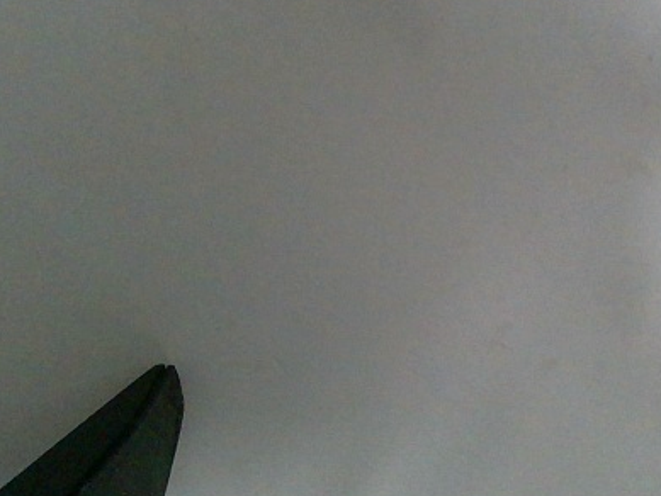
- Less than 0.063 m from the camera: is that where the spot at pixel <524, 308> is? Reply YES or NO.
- NO.
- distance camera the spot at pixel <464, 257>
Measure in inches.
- ~5.1 in.
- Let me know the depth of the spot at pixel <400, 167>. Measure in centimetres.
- ~11.6 cm.
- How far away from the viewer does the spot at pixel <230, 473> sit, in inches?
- ~4.3 in.
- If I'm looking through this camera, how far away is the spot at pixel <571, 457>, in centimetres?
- ~16.0 cm.
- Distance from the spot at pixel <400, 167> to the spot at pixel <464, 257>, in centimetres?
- ~2.4 cm.
